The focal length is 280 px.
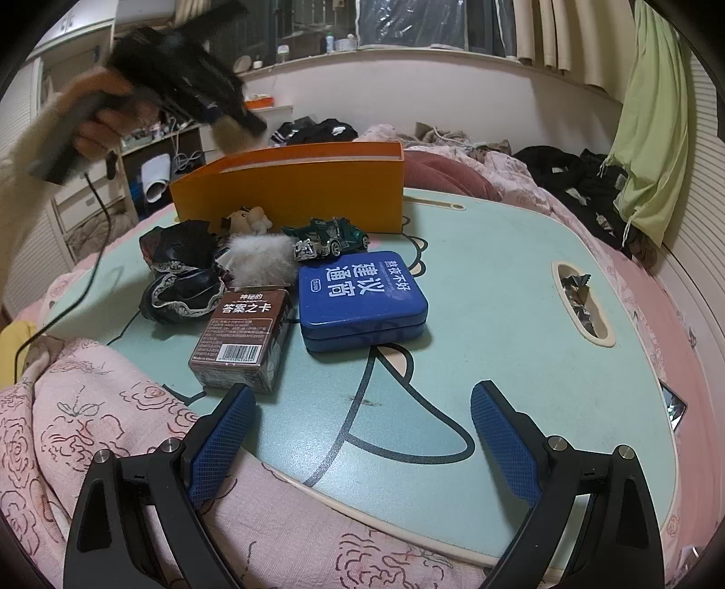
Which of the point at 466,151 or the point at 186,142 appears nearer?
the point at 466,151

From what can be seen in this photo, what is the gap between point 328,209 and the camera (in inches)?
8.90

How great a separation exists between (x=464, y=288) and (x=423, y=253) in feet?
0.17

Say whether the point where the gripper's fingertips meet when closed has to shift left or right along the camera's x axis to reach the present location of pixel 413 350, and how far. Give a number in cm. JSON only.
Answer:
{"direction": "right", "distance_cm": 2.5}

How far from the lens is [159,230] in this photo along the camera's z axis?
18.5cm

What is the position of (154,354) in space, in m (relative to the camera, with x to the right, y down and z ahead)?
(-0.129, 0.029, 0.137)

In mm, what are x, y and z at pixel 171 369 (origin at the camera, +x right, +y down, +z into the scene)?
(-109, 35, 130)

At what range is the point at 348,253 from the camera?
7.12 inches

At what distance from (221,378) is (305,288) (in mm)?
64

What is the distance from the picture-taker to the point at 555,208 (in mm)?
636

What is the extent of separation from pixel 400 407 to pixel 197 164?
1906 millimetres

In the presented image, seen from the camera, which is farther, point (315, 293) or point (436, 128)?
point (436, 128)

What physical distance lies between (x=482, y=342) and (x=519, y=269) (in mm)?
97

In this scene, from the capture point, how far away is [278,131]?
1.26 meters

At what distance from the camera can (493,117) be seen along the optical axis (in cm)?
95.5

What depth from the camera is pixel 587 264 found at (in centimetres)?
20.8

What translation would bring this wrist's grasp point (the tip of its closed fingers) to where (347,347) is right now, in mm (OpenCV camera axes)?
(-8, -17, 8)

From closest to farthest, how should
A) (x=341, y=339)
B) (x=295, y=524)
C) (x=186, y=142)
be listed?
1. (x=295, y=524)
2. (x=341, y=339)
3. (x=186, y=142)

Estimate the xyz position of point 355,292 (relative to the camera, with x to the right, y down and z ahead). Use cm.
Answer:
(-0.3, -0.8, 14.4)

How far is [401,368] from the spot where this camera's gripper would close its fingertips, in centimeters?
1.9

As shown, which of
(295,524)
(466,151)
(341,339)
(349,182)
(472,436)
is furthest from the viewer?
(466,151)

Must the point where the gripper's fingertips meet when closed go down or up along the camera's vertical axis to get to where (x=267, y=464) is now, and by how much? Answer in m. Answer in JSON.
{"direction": "down", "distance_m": 0.026}

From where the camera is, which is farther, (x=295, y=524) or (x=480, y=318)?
(x=480, y=318)

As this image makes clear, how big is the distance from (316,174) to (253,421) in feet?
0.60

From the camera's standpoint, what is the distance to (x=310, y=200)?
221 millimetres

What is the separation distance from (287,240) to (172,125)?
2.07 m

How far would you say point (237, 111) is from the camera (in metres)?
0.17
